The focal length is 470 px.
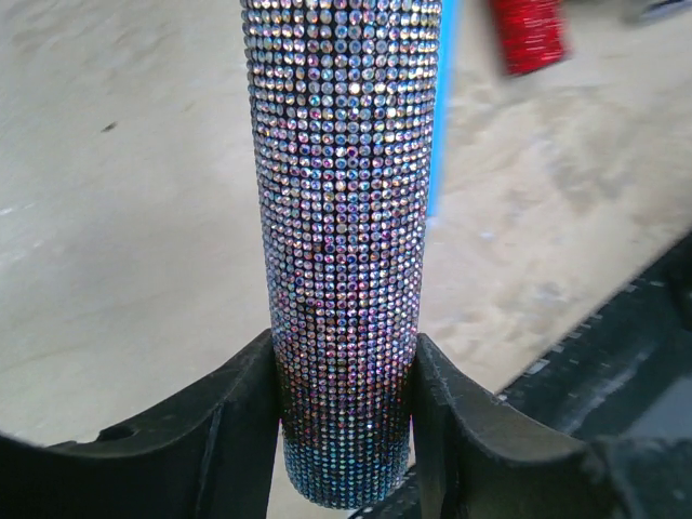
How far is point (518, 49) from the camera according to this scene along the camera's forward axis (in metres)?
0.289

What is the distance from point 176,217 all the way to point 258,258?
48 mm

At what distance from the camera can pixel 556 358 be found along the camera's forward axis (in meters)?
0.350

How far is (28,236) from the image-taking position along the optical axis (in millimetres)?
221

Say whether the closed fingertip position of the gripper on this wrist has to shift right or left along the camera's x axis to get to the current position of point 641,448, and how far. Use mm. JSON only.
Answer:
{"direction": "right", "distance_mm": 21}

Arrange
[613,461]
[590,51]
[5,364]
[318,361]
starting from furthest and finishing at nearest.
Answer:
[590,51]
[5,364]
[318,361]
[613,461]

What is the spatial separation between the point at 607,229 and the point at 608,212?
0.014 metres

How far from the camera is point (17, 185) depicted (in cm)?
21.8

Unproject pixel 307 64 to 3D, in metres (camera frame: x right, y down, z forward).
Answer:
(-0.006, -0.033, 0.080)

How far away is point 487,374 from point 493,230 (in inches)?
4.08

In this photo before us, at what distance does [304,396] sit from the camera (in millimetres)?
91

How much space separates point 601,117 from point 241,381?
36.9 centimetres

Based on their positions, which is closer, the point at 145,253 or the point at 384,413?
the point at 384,413

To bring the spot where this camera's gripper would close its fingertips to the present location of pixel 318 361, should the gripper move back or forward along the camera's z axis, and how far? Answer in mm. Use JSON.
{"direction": "back", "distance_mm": 42}

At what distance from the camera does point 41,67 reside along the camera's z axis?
0.715 feet

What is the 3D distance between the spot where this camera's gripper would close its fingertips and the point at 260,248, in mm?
127

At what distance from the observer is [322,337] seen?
104 mm

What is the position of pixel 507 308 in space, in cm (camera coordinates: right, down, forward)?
(11.8, 3.6, 33.2)

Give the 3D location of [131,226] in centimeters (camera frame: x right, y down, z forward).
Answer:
(-10.6, -1.6, 23.6)

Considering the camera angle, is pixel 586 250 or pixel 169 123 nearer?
pixel 169 123

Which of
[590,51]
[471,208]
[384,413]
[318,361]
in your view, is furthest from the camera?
[590,51]

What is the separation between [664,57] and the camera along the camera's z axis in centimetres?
37.7

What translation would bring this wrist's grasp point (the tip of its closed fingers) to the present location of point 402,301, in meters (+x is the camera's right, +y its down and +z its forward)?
(0.013, -0.016, -0.044)

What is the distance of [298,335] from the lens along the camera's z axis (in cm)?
10.6

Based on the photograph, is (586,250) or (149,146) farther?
(586,250)

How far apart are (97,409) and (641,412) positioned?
0.417 meters

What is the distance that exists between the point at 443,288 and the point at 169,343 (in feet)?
0.563
